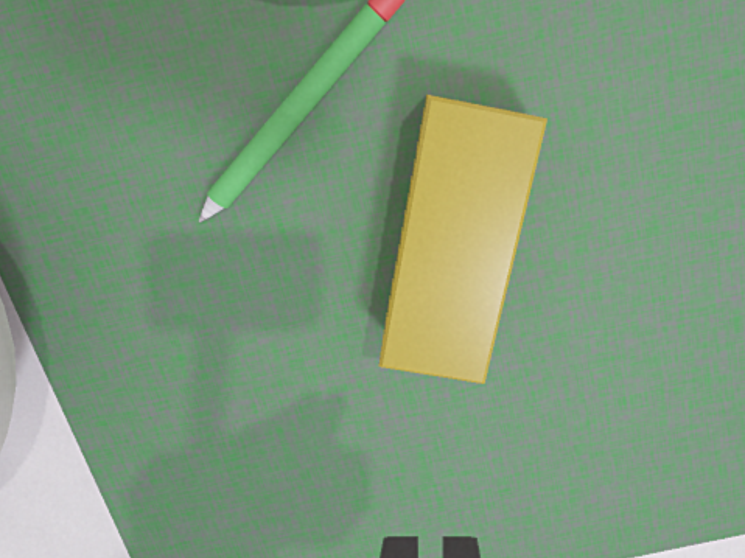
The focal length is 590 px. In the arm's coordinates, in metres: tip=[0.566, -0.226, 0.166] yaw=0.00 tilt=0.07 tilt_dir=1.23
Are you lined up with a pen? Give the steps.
Pen: at (304, 97)
Where the gripper would land: (423, 319)
Gap right in the image: about -0.046 m
Gap up in the image: about 0.082 m
Image right, in the arm's axes = (cos(yaw), sin(yaw)) = (cos(0.00), sin(0.00)) = (1.000, 0.000)
Image up, in the arm's axes = (-sin(yaw), cos(yaw)) = (0.000, 1.000)
Move = gap right * image right + gap up * image up = -0.046 * (1.000, 0.000) + 0.082 * (0.000, 1.000) = (-0.046, 0.082) m
Goal = tip + move = (0.566, -0.226) + (-0.046, 0.082) = (0.520, -0.144) m
Length of the move = sqrt((-0.046)^2 + 0.082^2) = 0.094 m
Lined up (within 0.02 m)? 0.094 >= 0.02, so no
